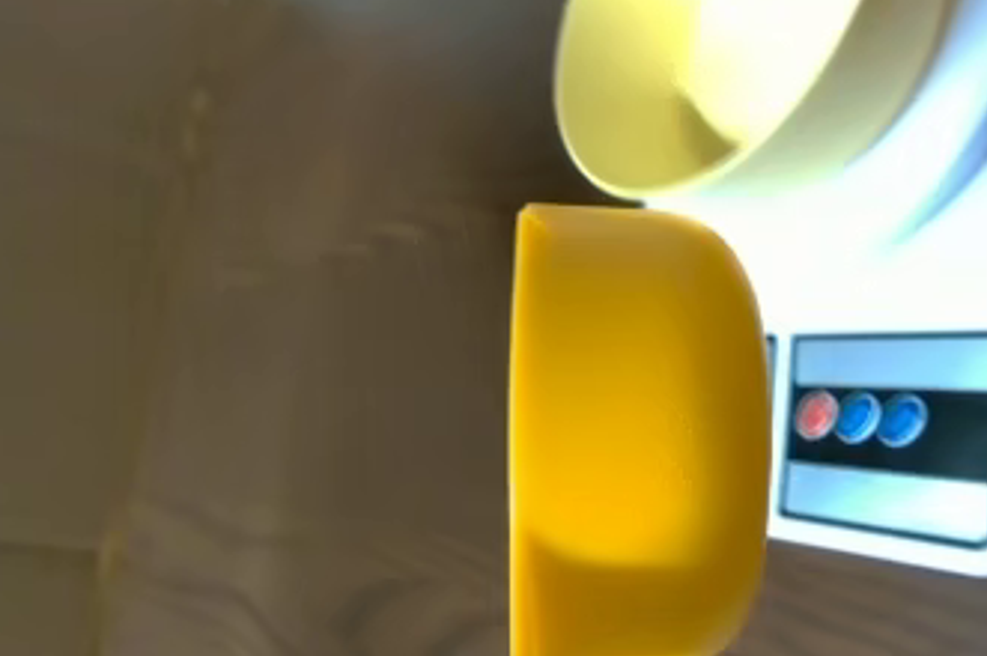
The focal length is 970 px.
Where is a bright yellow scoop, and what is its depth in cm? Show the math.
Position in the image: (639, 356)
Edge pixels: (511, 480), (767, 480)
Span in pixels = 767 - 511 = 256 px
Actual span ~ 2.8 cm
Depth = focal length * actual span / span in pixels = 970 * 2.8 / 256 = 10.6 cm
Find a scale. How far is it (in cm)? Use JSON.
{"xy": [910, 254], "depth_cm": 26.5}
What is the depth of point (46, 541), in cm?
90.6
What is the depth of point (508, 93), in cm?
49.2
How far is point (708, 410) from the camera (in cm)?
10.3
